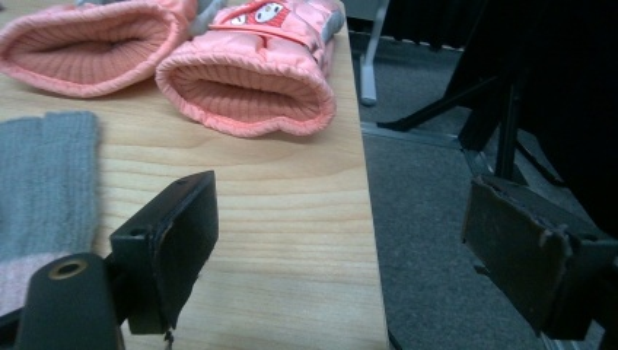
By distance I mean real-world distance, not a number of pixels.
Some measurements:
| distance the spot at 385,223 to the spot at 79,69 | 86.7 centimeters. |
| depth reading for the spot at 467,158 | 124.4 centimeters. |
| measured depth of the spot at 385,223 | 94.7 centimeters. |
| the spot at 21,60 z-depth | 18.6 centimeters. |
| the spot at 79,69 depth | 19.3 centimeters. |
